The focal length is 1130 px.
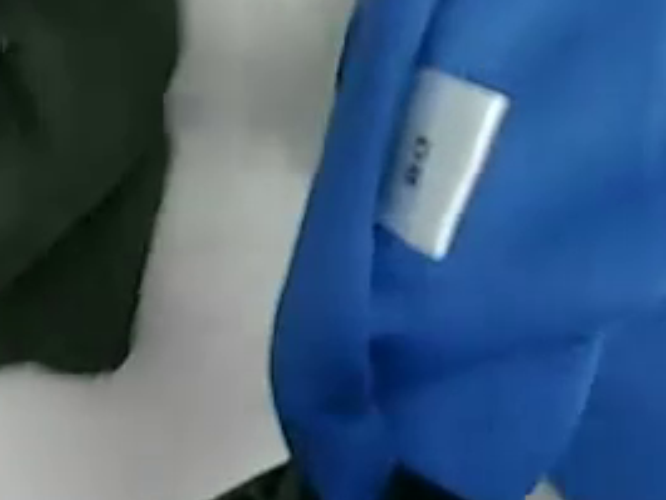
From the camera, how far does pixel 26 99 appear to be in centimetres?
23.9

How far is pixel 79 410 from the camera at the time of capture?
0.281 metres

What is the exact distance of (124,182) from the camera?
0.815 feet

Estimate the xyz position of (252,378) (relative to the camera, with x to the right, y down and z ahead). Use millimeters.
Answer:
(-19, 30, 268)

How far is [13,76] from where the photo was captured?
0.789ft

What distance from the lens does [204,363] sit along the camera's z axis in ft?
0.888

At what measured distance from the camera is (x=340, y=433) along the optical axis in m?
0.128

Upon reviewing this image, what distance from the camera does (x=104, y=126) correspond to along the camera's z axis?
0.789ft

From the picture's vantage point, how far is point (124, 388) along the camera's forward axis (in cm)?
27.7

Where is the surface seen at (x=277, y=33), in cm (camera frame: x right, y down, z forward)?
(-1.2, -4.7, 25.2)

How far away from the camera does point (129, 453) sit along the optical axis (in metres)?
0.280

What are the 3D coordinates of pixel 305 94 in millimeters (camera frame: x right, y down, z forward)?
(-6, -34, 253)
